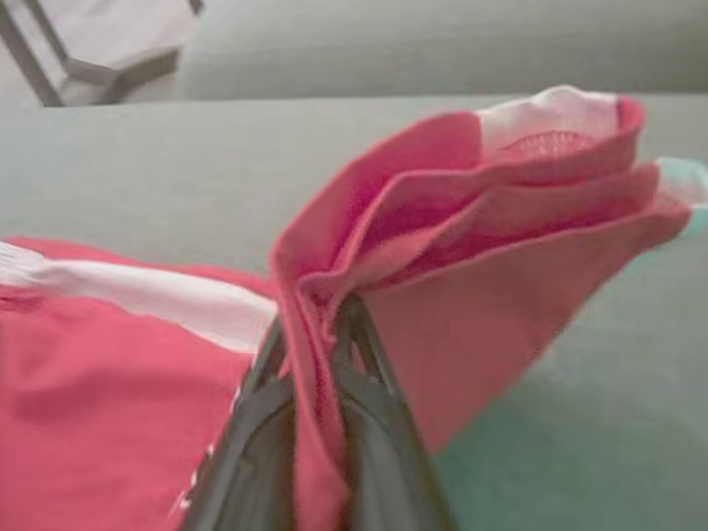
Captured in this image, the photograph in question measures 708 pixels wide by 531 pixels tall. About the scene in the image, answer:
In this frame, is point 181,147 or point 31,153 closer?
point 181,147

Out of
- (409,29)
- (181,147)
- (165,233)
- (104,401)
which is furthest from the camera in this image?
(409,29)

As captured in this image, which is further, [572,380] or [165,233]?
[165,233]

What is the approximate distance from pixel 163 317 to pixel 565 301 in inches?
5.80

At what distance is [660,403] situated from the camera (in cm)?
18.2

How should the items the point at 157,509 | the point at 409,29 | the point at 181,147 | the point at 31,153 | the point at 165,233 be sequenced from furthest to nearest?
the point at 409,29, the point at 31,153, the point at 181,147, the point at 165,233, the point at 157,509

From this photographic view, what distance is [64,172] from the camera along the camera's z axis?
13.94 inches

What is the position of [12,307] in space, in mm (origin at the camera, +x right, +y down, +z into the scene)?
(-144, 18, 208)

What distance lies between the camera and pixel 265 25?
532 mm

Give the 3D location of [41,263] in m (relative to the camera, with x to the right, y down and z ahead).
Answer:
(-0.137, -0.001, 0.219)

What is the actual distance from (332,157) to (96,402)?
0.628ft

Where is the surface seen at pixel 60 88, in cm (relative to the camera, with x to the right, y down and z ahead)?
(-78.7, -47.8, 133.7)

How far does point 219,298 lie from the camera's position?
201mm

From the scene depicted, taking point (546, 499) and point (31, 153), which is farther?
point (31, 153)

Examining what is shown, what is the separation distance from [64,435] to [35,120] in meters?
0.369

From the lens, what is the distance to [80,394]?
180 mm

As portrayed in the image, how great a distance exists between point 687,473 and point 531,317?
0.275 feet

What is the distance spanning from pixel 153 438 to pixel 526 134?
149 millimetres

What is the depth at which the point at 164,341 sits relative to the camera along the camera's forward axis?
0.194m

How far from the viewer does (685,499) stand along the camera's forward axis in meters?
0.163

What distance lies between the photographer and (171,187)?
31.6cm

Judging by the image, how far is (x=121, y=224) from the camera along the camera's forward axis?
29.7 cm

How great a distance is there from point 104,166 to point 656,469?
35.2 centimetres
